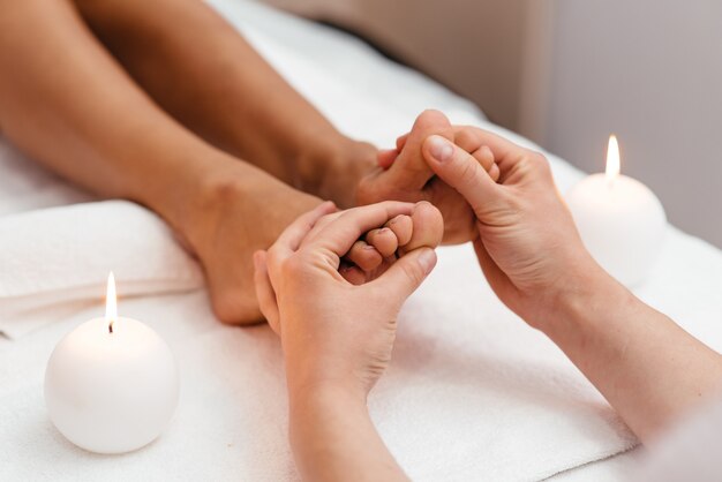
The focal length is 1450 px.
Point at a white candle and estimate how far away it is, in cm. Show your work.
Pixel: (112, 384)
Edge pixels: (105, 451), (112, 273)
Size in the image = sqrt((112 - 105)^2 + (451 - 273)^2) = 178 px
Real size: about 10.3 cm
Depth = focal length * real size / size in the image = 1450 * 10.3 / 178 = 83.9 cm
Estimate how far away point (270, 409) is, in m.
0.90
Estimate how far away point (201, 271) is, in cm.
103.2
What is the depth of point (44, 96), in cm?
106.4
